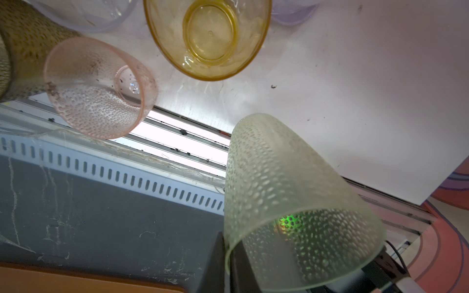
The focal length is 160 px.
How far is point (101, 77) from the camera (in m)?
0.178
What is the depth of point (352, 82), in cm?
22.0
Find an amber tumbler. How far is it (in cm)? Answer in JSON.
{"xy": [207, 38], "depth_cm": 18.8}
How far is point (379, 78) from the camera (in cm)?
22.1
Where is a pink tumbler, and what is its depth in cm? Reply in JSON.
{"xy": [99, 86], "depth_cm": 17.7}
